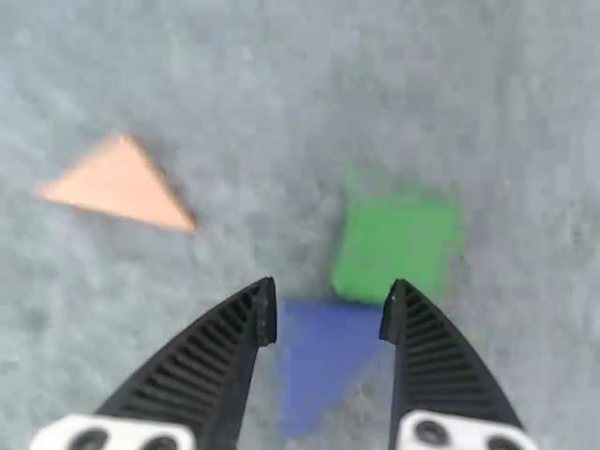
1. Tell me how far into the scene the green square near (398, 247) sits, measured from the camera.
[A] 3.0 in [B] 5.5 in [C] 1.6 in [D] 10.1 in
[B] 5.5 in
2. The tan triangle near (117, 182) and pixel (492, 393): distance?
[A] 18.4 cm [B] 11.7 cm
[B] 11.7 cm
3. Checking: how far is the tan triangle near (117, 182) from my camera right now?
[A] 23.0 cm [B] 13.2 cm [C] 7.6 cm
[B] 13.2 cm
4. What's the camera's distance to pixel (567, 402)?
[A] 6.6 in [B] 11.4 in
[A] 6.6 in
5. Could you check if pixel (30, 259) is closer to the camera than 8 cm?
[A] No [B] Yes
[A] No
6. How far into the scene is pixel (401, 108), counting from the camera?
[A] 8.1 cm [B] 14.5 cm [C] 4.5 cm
[B] 14.5 cm
